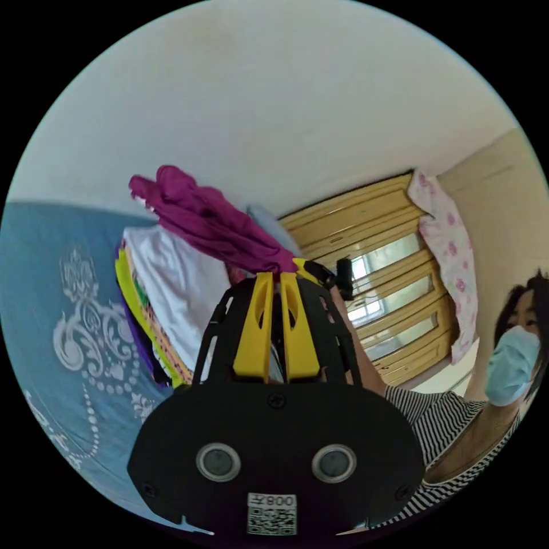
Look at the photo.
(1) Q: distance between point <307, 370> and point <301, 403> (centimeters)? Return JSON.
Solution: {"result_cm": 1.8}
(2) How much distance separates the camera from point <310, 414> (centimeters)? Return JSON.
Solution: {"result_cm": 4.3}
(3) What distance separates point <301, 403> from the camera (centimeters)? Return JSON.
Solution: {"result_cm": 4.7}
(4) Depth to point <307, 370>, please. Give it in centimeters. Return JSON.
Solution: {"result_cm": 6.3}
